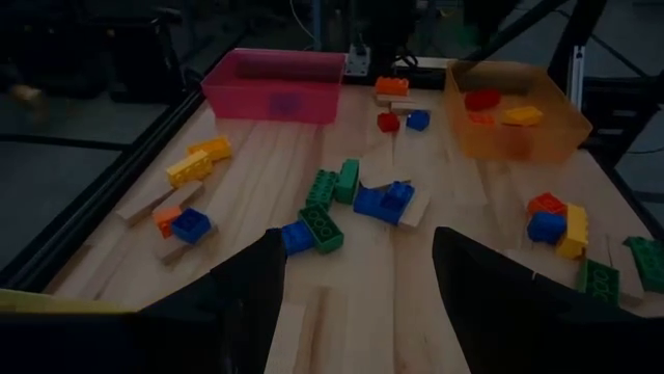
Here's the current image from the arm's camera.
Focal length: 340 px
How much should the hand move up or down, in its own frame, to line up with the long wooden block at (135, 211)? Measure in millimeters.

Move the gripper 121 millimeters down.

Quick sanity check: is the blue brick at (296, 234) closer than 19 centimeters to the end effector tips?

nope

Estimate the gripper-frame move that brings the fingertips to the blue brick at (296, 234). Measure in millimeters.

You'd move 57 millimeters left, 133 millimeters down and 266 millimeters forward.

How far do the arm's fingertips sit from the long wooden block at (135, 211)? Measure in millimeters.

430 millimeters away.

